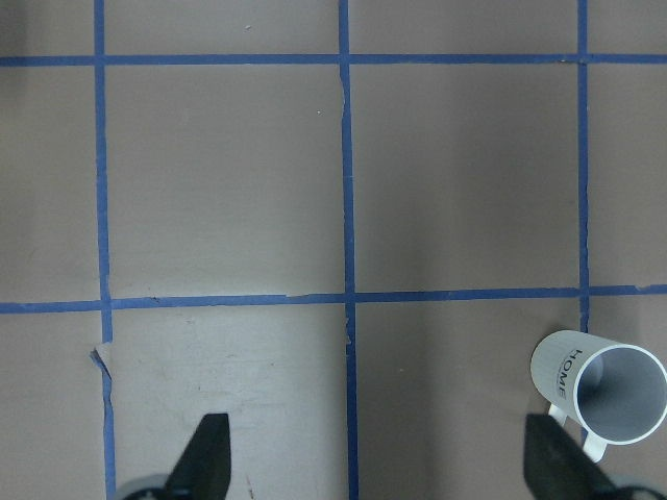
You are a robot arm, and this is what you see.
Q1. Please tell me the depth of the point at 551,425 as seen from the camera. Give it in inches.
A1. 5.3

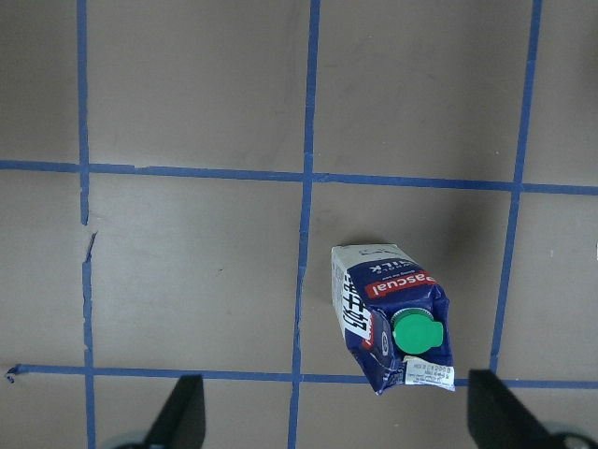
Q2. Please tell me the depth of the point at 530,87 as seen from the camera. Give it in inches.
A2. 18.7

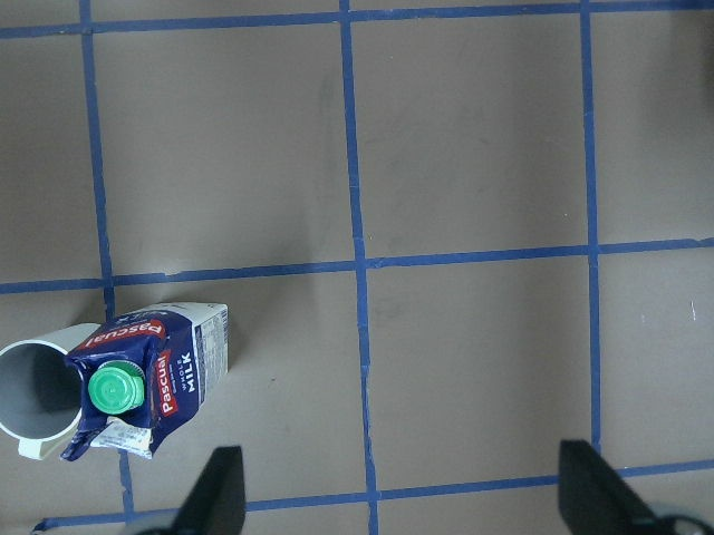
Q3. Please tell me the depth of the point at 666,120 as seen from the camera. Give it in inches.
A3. 20.5

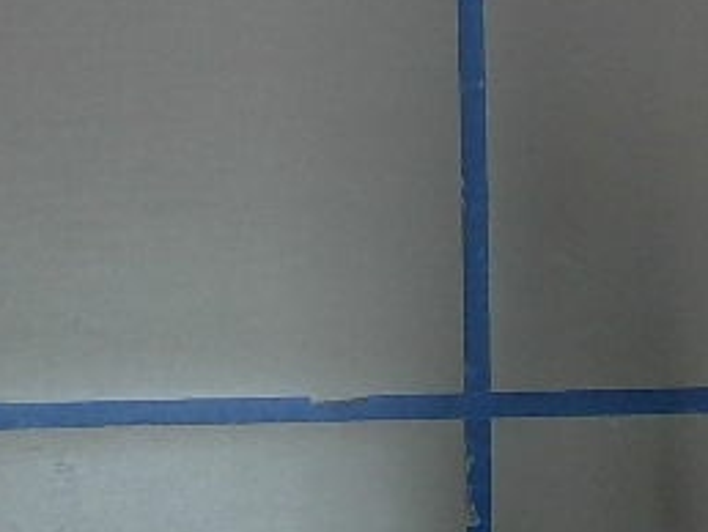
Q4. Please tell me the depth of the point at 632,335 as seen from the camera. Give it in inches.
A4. 18.9

